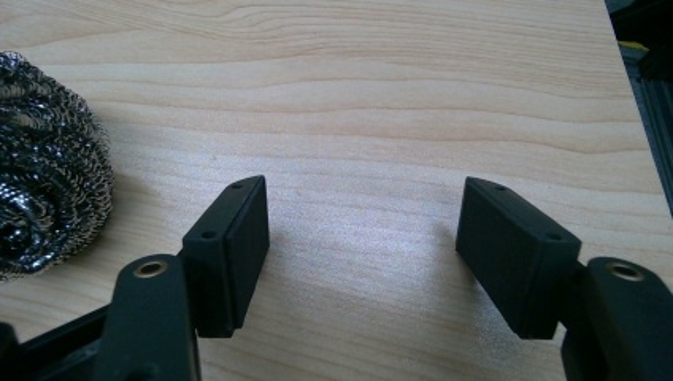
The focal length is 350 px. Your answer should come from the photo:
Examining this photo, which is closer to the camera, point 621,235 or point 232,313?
point 232,313

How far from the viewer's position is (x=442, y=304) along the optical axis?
0.103 meters

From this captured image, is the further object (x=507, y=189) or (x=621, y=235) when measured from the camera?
(x=621, y=235)

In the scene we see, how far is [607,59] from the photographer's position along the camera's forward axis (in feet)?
0.493

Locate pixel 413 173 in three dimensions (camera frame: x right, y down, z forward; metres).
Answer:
(0.028, -0.006, 0.124)

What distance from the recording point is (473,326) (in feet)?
0.327

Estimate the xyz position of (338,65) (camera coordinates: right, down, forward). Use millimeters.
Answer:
(1, -54, 149)

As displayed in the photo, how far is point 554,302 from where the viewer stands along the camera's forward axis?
0.223ft

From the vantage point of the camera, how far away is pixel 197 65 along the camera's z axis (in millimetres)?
148

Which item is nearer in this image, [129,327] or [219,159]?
[129,327]

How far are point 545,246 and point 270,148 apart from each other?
94 millimetres

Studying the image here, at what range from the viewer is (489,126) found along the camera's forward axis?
0.133 m

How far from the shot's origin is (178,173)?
0.404ft

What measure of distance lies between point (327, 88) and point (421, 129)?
42 mm

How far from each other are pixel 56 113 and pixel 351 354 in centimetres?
10.3

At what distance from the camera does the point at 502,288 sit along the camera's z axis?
0.076 metres

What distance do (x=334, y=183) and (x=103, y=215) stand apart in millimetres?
73

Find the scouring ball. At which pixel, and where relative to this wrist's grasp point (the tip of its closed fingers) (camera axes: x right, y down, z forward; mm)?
(43,159), offset (-79, -14, -30)
